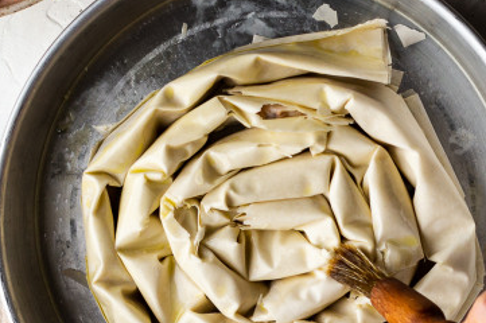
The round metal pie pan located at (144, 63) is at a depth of 0.583 metres.
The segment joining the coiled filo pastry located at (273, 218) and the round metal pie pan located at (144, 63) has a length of 0.115 metres.
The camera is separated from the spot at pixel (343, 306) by 0.553 metres.
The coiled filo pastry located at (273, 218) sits 0.551 metres from the camera.
